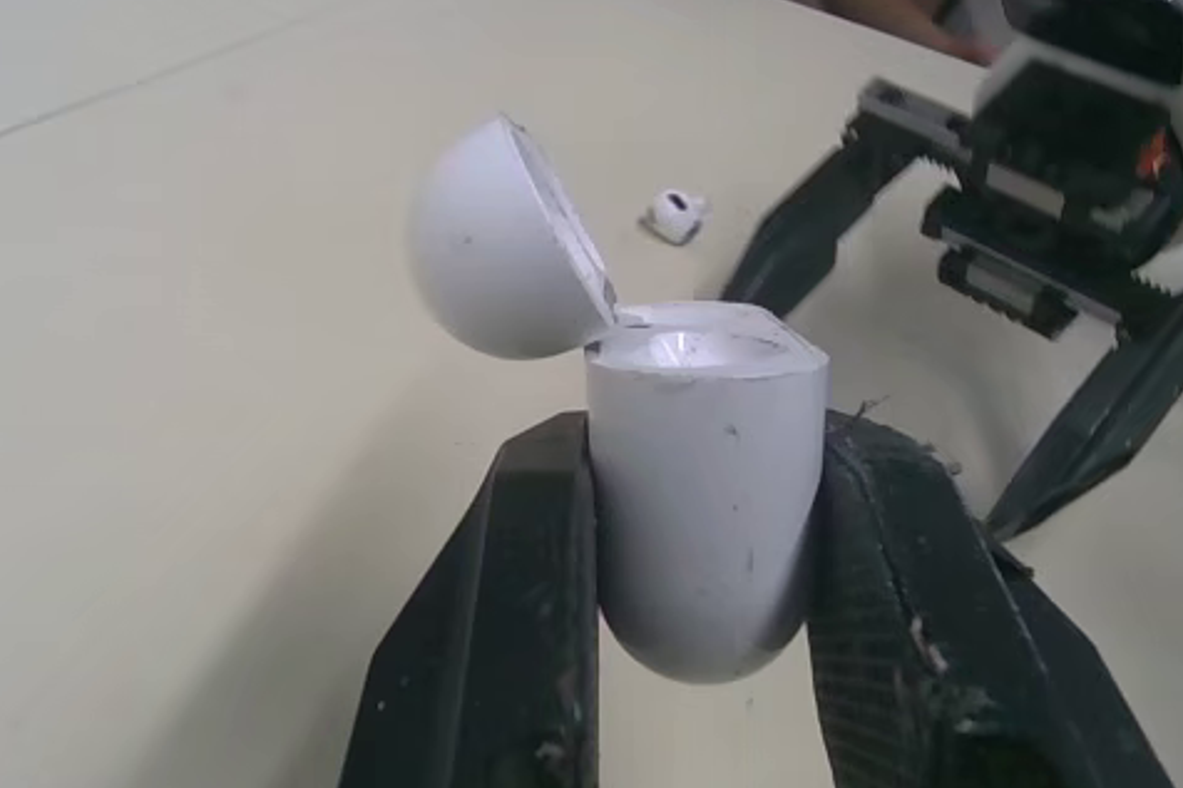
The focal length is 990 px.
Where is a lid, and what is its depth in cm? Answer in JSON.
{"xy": [503, 242], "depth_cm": 8.1}
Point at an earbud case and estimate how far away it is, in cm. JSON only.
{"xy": [702, 515], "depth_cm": 7.5}
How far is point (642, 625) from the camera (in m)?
0.080
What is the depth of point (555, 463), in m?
0.080
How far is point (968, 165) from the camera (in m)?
0.231
